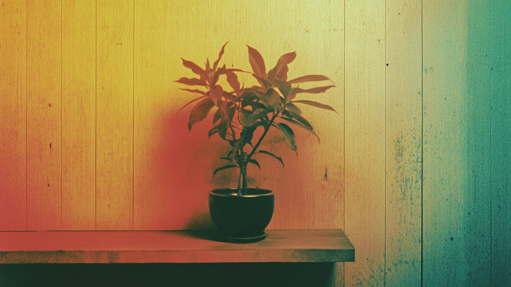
depth of the black ceramic pot ... 82.8 cm
viewer distance to the pot base ... 84.7 cm
object length the pot base ... 11.6 cm
the plant branch near x=264, y=133 length estimate ... 15.4 cm
the pot rim longest visible dimension ... 15.2 cm
the plant branch near x=264, y=133 depth estimate ... 86.3 cm
